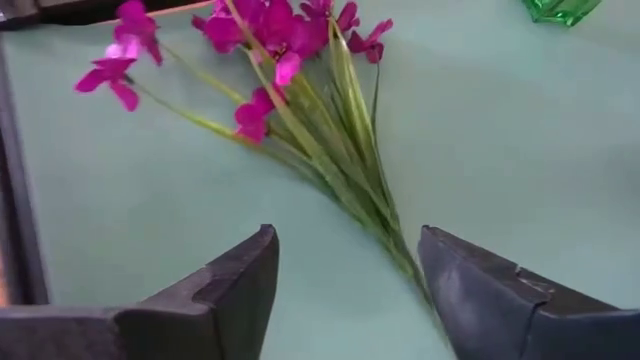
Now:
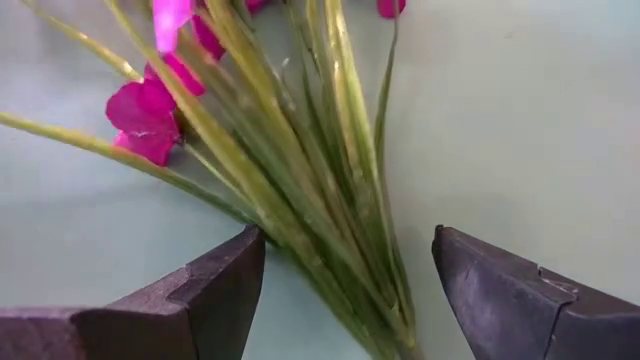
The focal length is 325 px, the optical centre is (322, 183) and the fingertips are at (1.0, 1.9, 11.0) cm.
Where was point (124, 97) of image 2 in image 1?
[242, 109]
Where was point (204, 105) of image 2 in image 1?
[290, 110]
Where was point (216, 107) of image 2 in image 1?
[295, 110]
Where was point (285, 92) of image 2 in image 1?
[327, 104]
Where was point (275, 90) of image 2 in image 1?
[323, 103]
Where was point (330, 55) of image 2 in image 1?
[347, 85]
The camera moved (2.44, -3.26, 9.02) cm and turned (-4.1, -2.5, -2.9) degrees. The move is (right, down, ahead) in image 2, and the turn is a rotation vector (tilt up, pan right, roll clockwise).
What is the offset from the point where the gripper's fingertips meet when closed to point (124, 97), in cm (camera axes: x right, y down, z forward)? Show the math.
Same point in image 1: (242, 109)
Lens distortion: small
Corrected for the turn = (242, 109) rotated by (4.1, 2.5, 2.9) degrees = (260, 81)
Disparity in x = 260 - 124 = 136 px
Pixels from centre = 260 - 322 = -62 px
Depth = (focal length · move right - pixels from centre · move ahead) / disparity = (325 · 2.44 - (-62) · 9.02) / 136 = (793 - (-559.24)) / 136 = 1352.24 / 136 = 9.9 cm
Right of the camera = (x - centre x) · depth / focal length = (124 - 322) · 9.9 / 325 = -6.0 cm
Down from the camera = (y - centre y) · depth / focal length = (97 - 183) · 9.9 / 325 = -2.6 cm
Offset = (right, down, depth) - fingertips = (-6.0, -2.6, 9.9) - (1.0, 1.9, 11.0) = (-7.0, -4.5, -1.1) cm
Between the fingers? no
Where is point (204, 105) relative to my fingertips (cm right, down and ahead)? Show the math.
Same point in image 1: (290, 110)
Lens distortion: small
Corrected for the turn = (290, 110) rotated by (4.1, 2.5, 2.9) degrees = (308, 84)
Disparity in x = 308 - 204 = 104 px
Pixels from centre = 308 - 322 = -14 px
Depth = (focal length · move right - pixels from centre · move ahead) / disparity = (325 · 2.44 - (-14) · 9.02) / 104 = (793 - (-126.28)) / 104 = 919.28 / 104 = 8.8 cm
Right of the camera = (x - centre x) · depth / focal length = (204 - 322) · 8.8 / 325 = -3.2 cm
Down from the camera = (y - centre y) · depth / focal length = (105 - 183) · 8.8 / 325 = -2.1 cm
Offset = (right, down, depth) - fingertips = (-3.2, -2.1, 8.8) - (1.0, 1.9, 11.0) = (-4.2, -4.0, -2.2) cm
Between the fingers? no
